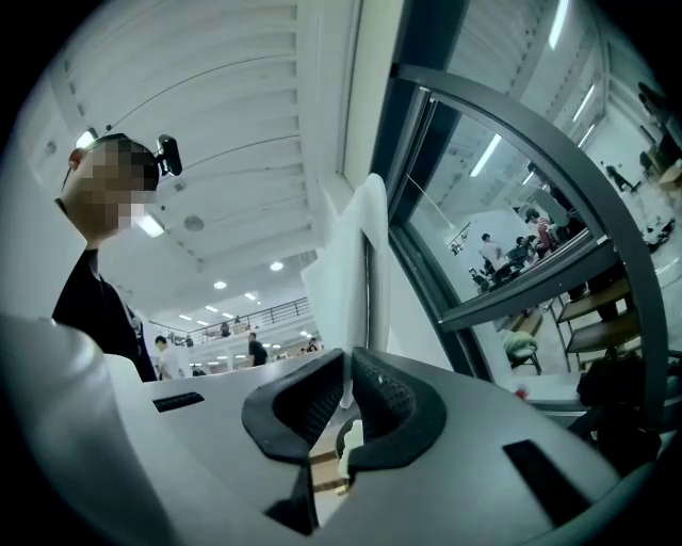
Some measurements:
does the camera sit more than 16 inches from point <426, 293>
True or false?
True
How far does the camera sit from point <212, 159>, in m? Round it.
It's 1.04 metres away.
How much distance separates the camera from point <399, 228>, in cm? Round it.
Point <399, 228> sits about 107 centimetres away.
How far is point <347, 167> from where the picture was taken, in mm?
Somewhere near 1265 millimetres.
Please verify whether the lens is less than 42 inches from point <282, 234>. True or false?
False
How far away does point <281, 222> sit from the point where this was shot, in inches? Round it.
It's about 84 inches away.
